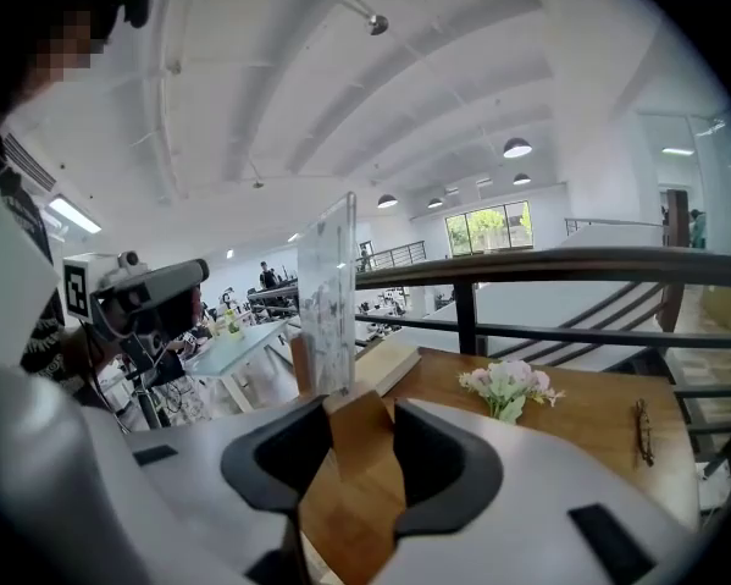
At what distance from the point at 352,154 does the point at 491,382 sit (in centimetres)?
517.5

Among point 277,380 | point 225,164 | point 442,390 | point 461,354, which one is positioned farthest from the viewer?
point 225,164

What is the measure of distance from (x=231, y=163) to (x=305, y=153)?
153.5cm

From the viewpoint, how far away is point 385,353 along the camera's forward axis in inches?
22.90

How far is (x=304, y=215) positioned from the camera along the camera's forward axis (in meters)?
4.419

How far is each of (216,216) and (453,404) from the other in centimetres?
483.2

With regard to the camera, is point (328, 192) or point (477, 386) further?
point (328, 192)

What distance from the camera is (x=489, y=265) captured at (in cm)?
43.8

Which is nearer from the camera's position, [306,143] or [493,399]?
[493,399]

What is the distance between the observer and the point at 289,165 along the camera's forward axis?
3711 mm

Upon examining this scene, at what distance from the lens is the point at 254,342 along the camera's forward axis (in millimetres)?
1184

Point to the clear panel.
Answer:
(332, 293)

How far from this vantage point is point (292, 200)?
4164 mm

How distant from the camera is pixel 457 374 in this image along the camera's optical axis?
1.465ft

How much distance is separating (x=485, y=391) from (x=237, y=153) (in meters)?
4.299

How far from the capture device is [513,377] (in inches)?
11.48

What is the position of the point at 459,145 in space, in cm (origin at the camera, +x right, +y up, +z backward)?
(238.4, 378.9, -376.4)

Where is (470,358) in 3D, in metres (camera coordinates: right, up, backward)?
(0.316, -0.195, -0.489)
